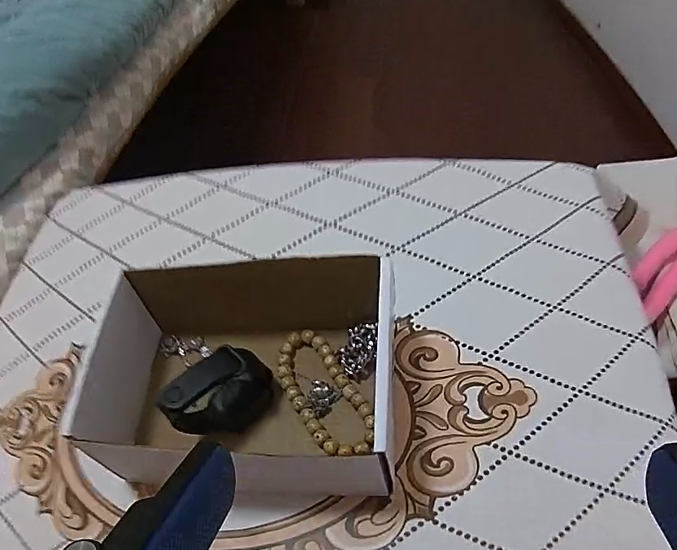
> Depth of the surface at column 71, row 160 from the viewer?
57.8 centimetres
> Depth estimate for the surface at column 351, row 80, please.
147.1 centimetres
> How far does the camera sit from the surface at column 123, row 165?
134.1 centimetres
